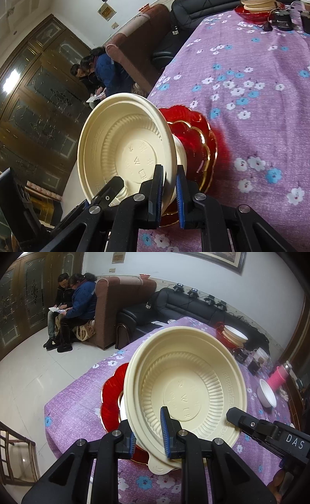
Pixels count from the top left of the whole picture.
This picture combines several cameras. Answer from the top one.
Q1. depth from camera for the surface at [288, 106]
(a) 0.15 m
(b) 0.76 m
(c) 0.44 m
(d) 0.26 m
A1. a

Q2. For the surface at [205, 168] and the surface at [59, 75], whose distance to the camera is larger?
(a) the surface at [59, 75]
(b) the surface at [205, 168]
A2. a

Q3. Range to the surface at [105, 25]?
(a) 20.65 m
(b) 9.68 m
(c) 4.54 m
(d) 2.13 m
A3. d

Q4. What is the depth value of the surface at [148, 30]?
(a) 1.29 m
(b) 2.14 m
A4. a

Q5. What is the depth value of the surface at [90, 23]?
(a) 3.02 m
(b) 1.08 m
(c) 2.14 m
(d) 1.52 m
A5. c

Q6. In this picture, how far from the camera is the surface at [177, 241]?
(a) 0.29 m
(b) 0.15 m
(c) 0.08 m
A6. b

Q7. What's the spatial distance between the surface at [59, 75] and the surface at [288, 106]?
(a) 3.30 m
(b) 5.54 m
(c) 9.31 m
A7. a

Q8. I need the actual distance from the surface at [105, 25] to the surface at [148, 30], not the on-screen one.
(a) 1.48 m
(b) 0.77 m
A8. a

